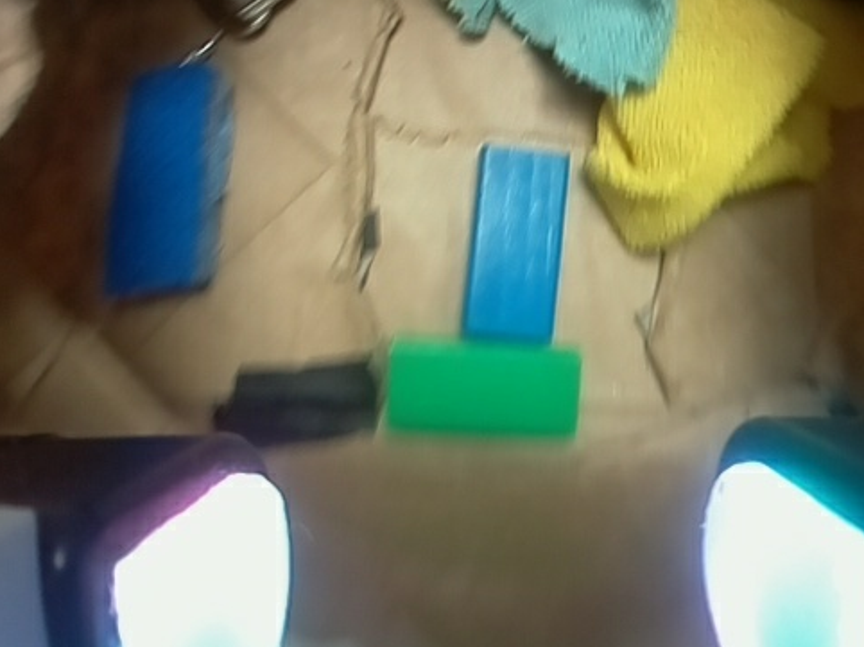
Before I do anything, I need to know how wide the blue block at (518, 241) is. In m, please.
Maybe 0.029 m.
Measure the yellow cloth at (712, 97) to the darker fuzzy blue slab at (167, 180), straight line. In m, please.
Close to 0.166 m.
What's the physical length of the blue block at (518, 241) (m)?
My estimate is 0.062 m.
